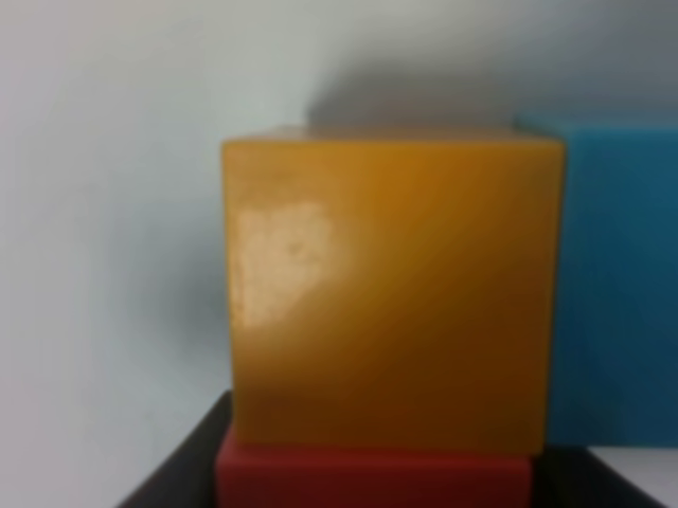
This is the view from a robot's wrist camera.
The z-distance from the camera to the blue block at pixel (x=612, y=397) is 8.4cm.
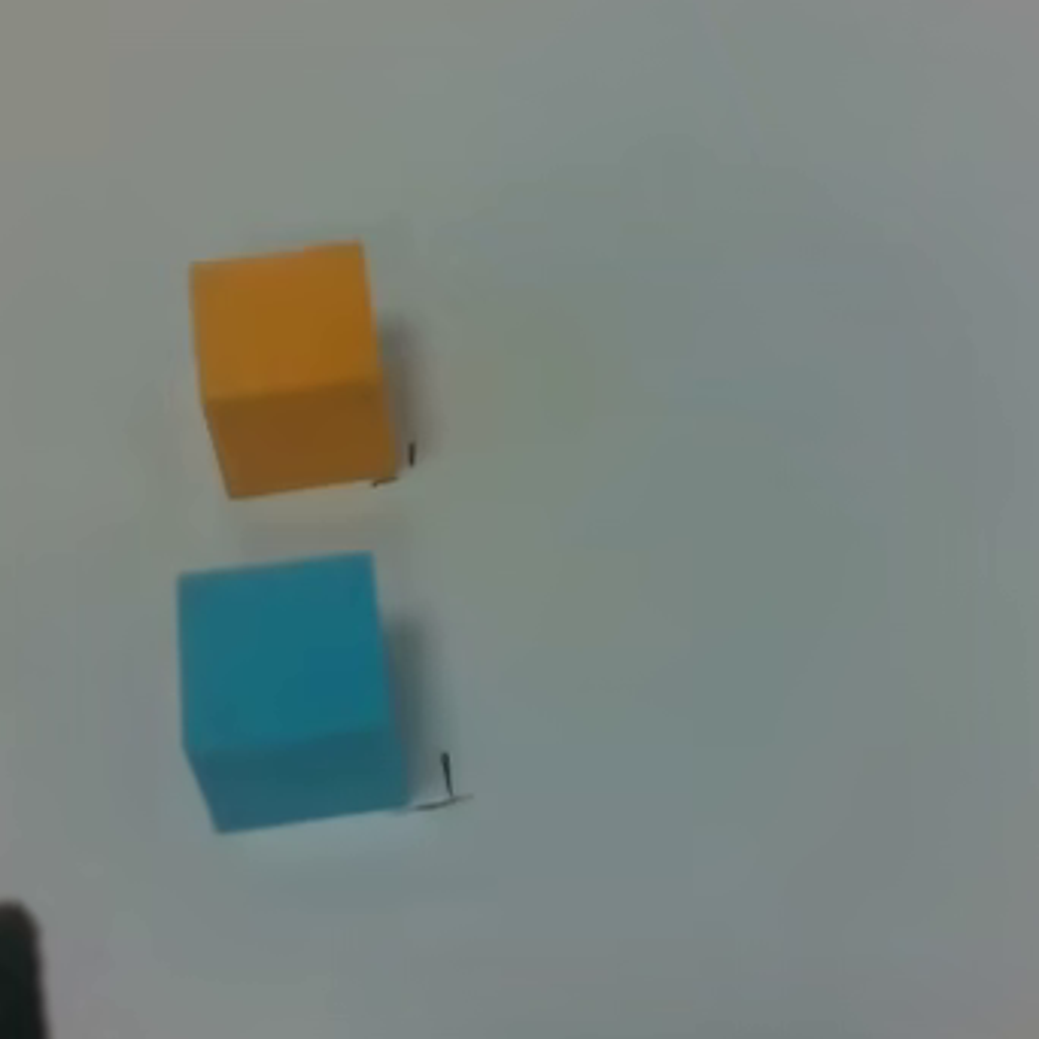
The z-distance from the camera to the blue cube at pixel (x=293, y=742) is 35.8cm.
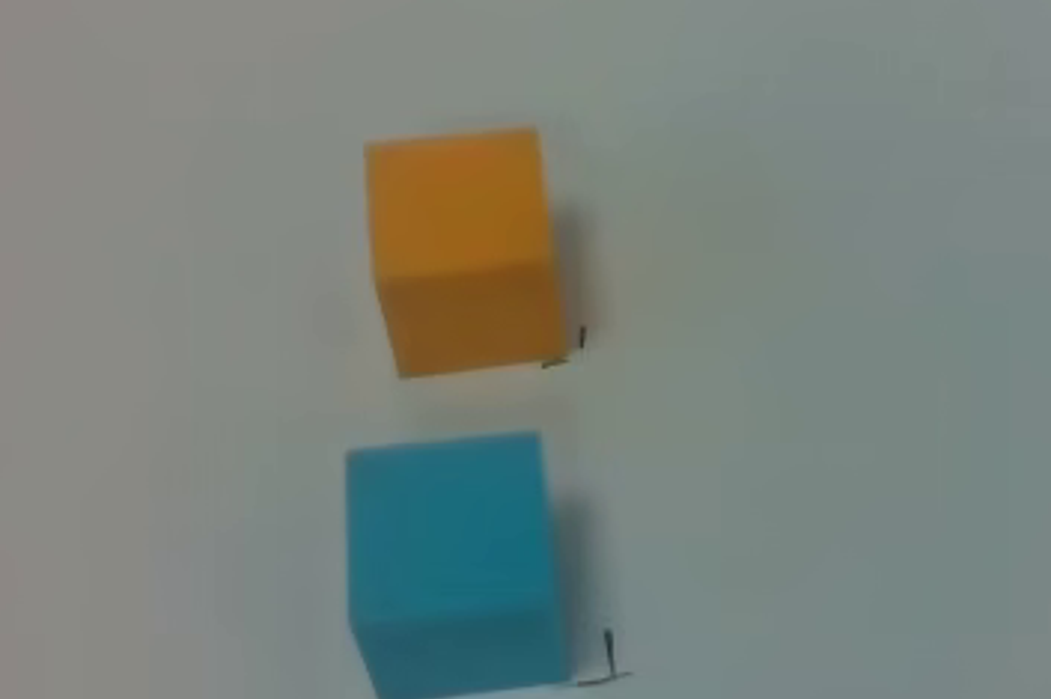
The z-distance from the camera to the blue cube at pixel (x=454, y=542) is 36.3cm.
